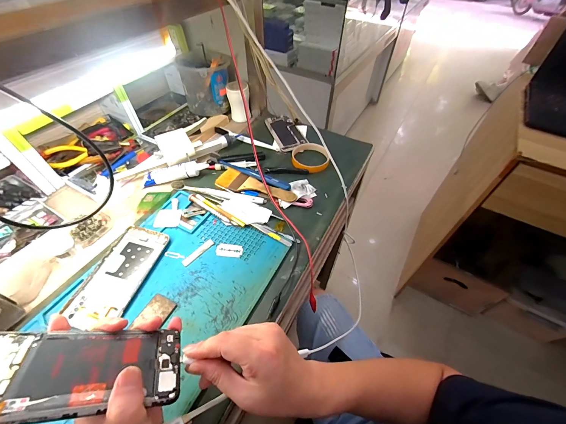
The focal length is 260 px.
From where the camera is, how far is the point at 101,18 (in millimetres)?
314

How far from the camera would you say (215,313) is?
1.155 feet

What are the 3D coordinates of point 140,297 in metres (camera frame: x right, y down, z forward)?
(-0.203, 0.123, 0.368)

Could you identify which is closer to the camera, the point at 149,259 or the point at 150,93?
the point at 149,259

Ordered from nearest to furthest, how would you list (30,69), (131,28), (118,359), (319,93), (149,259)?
(118,359)
(30,69)
(131,28)
(149,259)
(319,93)

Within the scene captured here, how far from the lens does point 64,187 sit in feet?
1.687

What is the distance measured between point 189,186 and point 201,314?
0.844 feet

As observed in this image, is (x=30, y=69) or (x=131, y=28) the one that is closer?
(x=30, y=69)

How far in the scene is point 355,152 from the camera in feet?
1.964

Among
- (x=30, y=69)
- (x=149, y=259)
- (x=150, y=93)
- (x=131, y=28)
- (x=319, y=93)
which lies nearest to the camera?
(x=30, y=69)

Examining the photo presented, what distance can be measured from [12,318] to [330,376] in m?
0.408

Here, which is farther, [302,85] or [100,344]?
[302,85]

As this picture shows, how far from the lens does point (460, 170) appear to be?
100.9 centimetres

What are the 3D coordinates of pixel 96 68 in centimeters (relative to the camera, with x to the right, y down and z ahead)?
(-24.1, -18.5, 33.8)

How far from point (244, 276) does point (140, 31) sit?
36.7cm

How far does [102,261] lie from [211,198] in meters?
0.195

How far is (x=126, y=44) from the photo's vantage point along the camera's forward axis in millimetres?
349

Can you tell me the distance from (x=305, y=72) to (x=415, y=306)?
115.4cm

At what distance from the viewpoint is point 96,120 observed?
0.598m

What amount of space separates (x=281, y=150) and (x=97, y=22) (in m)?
0.364

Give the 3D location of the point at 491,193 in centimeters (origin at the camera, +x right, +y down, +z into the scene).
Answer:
(51.8, -4.5, 63.2)

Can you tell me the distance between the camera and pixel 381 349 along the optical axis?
107.1cm

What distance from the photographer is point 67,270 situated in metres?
0.402
